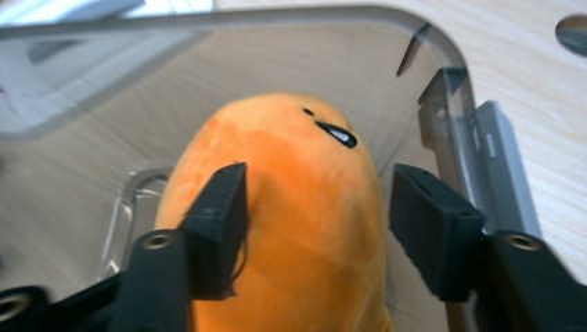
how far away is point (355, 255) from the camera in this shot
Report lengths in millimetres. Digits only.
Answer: 119
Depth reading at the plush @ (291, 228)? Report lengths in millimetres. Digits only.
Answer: 103
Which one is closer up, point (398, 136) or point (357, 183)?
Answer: point (357, 183)
